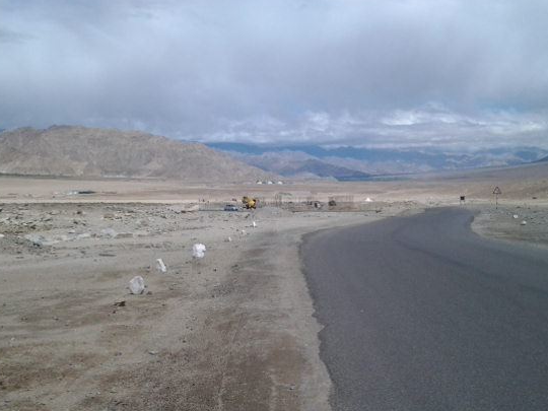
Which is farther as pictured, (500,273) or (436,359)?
(500,273)

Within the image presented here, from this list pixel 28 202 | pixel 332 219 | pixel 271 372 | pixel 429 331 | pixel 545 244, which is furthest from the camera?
pixel 28 202

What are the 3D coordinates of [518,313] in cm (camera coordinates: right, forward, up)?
(451, 1044, -199)

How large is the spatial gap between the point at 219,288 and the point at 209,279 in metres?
1.44

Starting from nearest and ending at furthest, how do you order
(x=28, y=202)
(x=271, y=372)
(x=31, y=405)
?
(x=31, y=405) → (x=271, y=372) → (x=28, y=202)

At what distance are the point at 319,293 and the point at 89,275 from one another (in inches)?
246

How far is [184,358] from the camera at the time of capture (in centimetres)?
823

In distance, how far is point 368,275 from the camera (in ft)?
50.7

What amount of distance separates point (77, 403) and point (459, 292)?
886 cm

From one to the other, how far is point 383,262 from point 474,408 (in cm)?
1227

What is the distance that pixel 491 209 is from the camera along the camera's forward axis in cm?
6117

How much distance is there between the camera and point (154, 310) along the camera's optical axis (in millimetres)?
11406

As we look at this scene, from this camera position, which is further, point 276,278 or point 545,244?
point 545,244

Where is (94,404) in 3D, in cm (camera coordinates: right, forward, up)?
(-204, 648, -226)

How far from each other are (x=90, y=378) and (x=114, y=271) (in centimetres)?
875

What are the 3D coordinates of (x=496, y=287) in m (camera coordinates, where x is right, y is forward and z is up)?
(5.19, 13.16, -1.92)

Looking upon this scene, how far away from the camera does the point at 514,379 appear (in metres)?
6.89

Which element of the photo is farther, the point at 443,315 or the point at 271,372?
the point at 443,315

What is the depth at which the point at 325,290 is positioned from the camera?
44.1 ft

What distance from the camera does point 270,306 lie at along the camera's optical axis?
38.8 ft

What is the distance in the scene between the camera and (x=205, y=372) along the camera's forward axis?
7526mm

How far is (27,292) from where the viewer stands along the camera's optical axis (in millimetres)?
12667

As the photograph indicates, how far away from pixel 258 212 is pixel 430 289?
3980 cm
